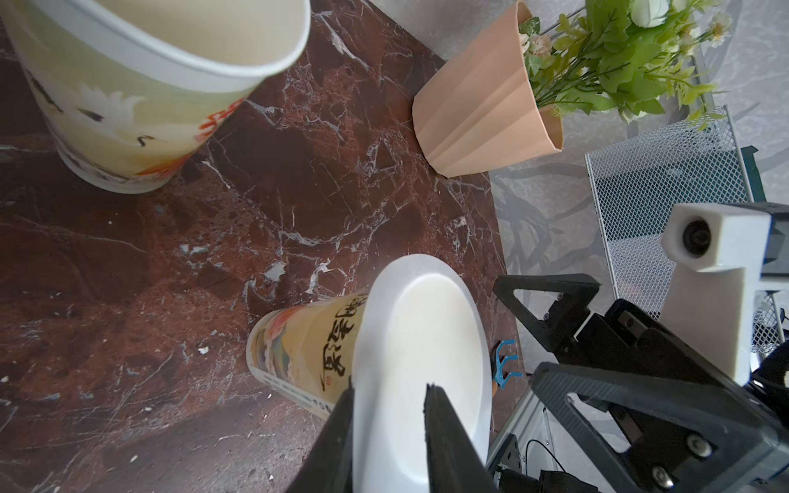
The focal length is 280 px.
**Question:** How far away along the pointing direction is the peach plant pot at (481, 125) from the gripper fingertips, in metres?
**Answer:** 0.348 metres.

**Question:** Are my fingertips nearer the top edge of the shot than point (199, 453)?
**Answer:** Yes.

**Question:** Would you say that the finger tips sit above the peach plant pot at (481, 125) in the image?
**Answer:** No.

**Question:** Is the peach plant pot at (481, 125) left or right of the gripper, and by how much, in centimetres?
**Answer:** Right: 12.2 centimetres.

